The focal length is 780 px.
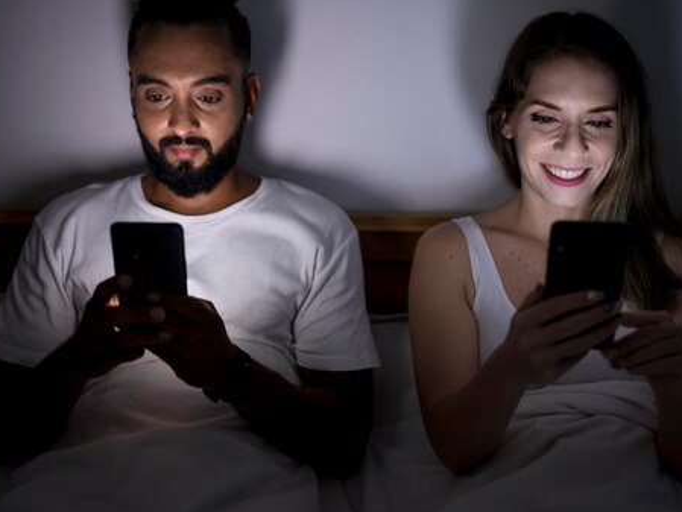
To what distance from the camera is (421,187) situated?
1744mm

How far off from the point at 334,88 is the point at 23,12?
0.69 metres

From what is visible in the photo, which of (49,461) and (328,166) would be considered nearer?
(49,461)

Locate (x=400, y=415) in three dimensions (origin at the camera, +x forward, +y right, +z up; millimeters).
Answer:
(1492, 113, -304)

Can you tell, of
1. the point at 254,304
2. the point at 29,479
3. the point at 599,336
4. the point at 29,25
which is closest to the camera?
the point at 599,336

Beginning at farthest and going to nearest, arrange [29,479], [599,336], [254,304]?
[254,304] → [29,479] → [599,336]

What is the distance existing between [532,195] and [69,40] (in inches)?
41.2

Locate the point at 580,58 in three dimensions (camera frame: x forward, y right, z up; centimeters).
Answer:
(131, 41, 34)

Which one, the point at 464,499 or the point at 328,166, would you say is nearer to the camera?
the point at 464,499

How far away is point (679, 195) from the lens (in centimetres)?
175

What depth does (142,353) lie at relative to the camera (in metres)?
1.23

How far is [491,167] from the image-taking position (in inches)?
68.4

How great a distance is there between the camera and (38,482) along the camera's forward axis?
1.14 meters

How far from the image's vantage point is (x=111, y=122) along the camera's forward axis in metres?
1.73

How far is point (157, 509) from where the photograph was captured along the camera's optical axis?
1.11m

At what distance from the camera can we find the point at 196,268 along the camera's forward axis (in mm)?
1413

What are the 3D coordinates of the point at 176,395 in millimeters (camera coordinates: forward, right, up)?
(1340, -279, -238)

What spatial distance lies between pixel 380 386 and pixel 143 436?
49cm

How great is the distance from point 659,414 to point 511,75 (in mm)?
634

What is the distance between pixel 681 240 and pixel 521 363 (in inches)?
21.0

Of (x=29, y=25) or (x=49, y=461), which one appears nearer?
(x=49, y=461)

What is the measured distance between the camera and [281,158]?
1.73m

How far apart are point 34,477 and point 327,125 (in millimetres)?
921
